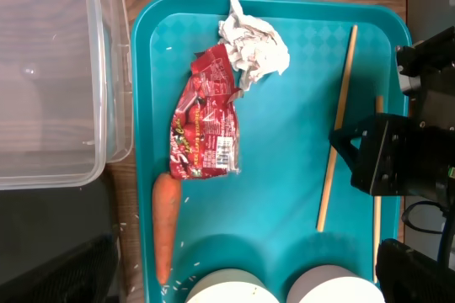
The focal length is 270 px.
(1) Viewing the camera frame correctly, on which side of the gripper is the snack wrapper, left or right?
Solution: Left
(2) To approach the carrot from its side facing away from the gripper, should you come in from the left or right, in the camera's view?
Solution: Left
